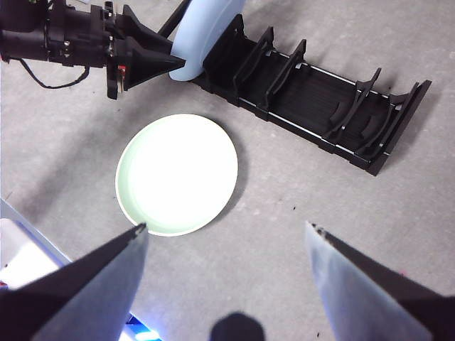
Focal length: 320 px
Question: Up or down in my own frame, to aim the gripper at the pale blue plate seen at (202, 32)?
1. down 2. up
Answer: 2. up

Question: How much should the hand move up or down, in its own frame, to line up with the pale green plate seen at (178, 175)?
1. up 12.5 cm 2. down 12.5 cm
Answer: 2. down 12.5 cm

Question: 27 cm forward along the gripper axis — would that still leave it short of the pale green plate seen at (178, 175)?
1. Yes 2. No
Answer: 1. Yes

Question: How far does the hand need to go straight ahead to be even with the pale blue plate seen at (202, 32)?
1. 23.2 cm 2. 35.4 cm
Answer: 2. 35.4 cm

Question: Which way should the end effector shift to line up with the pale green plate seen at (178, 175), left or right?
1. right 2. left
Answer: 2. left

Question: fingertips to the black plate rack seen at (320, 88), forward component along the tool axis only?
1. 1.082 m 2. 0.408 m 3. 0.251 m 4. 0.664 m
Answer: 2. 0.408 m

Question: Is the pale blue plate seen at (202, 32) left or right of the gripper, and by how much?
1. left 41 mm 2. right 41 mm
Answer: 1. left 41 mm

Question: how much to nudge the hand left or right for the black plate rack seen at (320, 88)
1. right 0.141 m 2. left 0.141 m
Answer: 1. right 0.141 m

